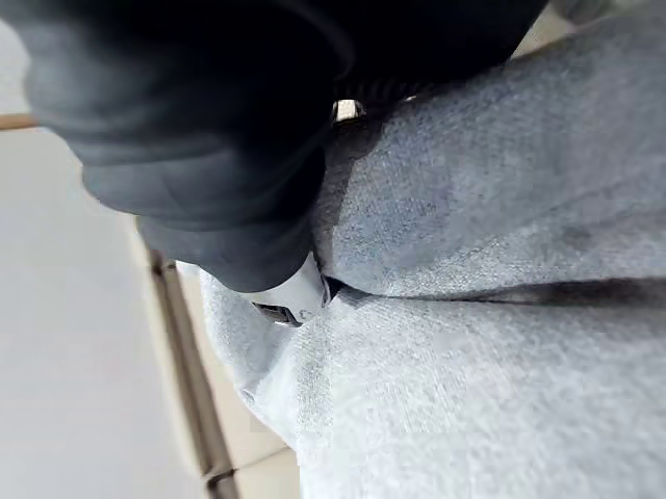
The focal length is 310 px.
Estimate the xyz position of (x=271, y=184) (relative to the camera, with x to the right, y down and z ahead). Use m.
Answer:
(-0.011, -0.015, 0.061)

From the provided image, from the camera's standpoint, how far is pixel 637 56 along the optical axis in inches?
3.38

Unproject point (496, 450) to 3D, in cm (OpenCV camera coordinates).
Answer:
(4.6, 5.1, 8.4)

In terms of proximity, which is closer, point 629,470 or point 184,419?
point 629,470

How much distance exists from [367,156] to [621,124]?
82 millimetres

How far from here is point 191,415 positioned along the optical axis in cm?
80.0

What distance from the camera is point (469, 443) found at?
0.088 meters

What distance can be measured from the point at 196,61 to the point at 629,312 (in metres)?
0.128

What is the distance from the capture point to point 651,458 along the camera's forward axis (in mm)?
74

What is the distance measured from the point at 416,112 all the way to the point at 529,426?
86mm

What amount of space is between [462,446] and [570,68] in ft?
0.378

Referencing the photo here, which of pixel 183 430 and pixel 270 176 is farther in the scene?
pixel 183 430

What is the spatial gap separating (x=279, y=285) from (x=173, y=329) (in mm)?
895

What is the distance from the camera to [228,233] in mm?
68

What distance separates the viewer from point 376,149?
0.076m

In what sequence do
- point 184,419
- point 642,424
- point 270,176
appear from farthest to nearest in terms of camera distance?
point 184,419 > point 642,424 > point 270,176

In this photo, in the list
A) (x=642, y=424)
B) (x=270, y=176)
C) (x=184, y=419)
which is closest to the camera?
(x=270, y=176)

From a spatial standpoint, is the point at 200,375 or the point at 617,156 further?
the point at 200,375

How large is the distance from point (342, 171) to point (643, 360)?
0.100 metres

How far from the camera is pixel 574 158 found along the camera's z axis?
0.319ft

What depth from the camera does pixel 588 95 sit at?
9.3 cm

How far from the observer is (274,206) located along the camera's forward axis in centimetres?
6.7

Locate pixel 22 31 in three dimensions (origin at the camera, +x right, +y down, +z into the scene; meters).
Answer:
(-0.038, -0.029, 0.038)
